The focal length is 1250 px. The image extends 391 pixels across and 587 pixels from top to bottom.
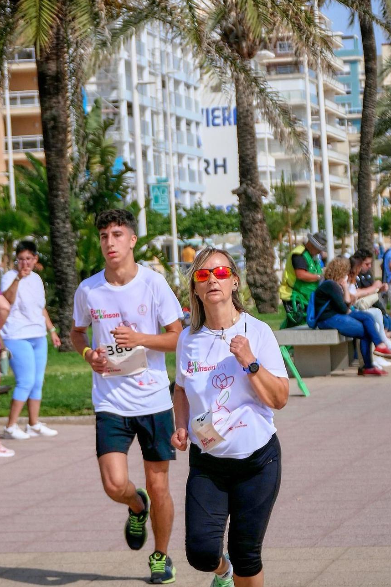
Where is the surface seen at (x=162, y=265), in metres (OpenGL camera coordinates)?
(-0.71, 0.60, -26.67)

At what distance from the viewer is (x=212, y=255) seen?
5.02 m

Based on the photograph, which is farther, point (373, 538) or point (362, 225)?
point (362, 225)

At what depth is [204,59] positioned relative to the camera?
1775 cm

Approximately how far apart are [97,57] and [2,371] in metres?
6.89

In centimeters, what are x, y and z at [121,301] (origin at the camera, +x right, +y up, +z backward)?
(-38, -4, -644)

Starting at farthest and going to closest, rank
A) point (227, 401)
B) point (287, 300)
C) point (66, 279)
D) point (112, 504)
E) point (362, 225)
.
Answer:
point (362, 225) > point (66, 279) > point (287, 300) > point (112, 504) > point (227, 401)

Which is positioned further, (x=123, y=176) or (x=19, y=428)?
(x=123, y=176)

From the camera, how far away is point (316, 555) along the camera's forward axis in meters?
6.74

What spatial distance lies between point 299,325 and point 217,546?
38.2ft

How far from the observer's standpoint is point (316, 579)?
622 centimetres

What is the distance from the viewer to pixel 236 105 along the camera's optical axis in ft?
87.2

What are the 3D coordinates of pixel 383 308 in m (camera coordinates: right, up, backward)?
(2.97, -0.23, -19.88)

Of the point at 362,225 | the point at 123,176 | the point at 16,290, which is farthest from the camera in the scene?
the point at 362,225

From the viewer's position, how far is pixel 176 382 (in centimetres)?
517

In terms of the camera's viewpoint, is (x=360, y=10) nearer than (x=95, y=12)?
No

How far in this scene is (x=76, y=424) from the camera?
42.3 feet

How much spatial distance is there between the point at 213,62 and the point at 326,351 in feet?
16.4

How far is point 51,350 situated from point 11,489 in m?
13.1

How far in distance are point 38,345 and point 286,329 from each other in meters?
5.24

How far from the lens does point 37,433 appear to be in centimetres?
1213

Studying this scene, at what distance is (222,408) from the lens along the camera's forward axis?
193 inches

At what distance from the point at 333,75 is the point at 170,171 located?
188ft
